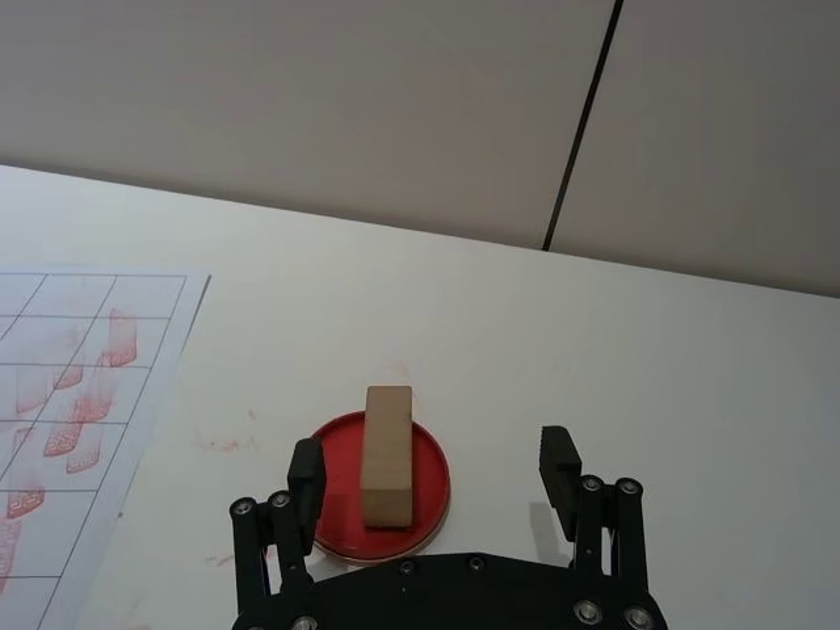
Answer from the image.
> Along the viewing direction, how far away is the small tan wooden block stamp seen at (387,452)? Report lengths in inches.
About 7.4 inches.
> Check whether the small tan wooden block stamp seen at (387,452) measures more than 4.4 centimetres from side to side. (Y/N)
N
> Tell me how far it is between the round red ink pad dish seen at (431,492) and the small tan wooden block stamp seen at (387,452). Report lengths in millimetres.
About 32 millimetres.
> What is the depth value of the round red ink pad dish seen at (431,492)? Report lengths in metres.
Estimated at 0.204 metres.
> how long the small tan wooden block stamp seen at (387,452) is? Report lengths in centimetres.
It measures roughly 5.2 centimetres.
